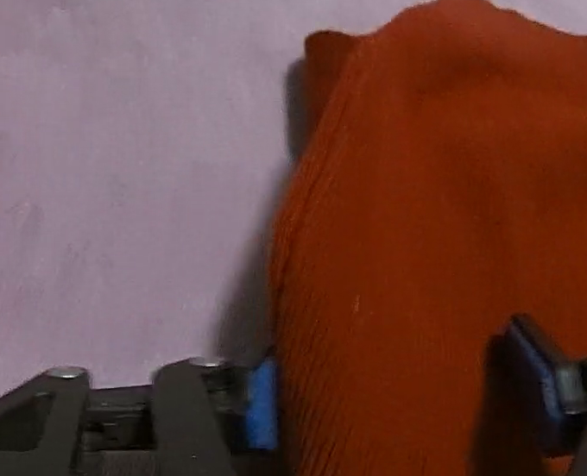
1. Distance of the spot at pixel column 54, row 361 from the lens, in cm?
14.4 cm
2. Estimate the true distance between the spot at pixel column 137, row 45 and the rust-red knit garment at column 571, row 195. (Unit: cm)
15.1 cm
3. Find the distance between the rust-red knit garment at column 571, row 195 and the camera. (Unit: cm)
17.9 cm
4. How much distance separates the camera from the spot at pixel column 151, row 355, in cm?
15.2 cm
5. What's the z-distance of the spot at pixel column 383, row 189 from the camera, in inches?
6.3 in
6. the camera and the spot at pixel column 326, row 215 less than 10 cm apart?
no
